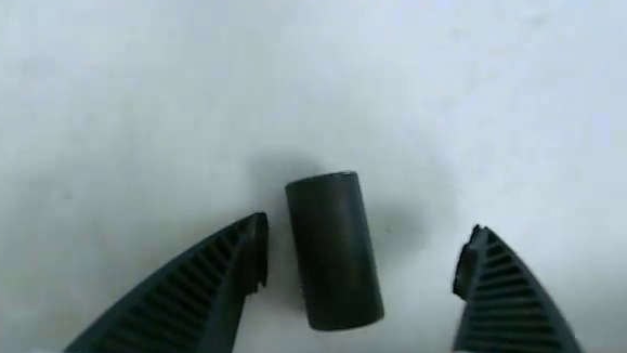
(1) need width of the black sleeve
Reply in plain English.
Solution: The width of the black sleeve is 0.022 m.
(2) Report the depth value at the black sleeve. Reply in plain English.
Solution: The camera is separated from the black sleeve by 0.134 m.
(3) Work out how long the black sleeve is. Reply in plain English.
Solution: The overall length of the black sleeve works out to 0.042 m.
